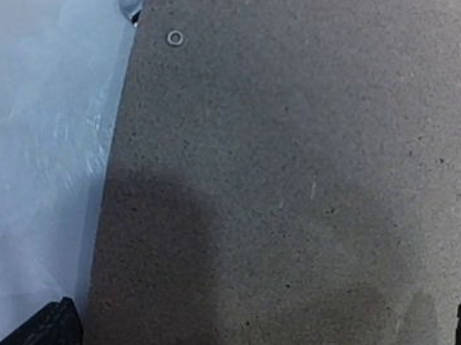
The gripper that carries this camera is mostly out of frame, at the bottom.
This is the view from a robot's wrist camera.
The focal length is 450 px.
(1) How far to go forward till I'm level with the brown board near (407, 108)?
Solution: I'd say 4.7 centimetres.
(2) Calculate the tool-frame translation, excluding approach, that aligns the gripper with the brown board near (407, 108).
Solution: Move 4.0 centimetres to the right and 3.3 centimetres up.
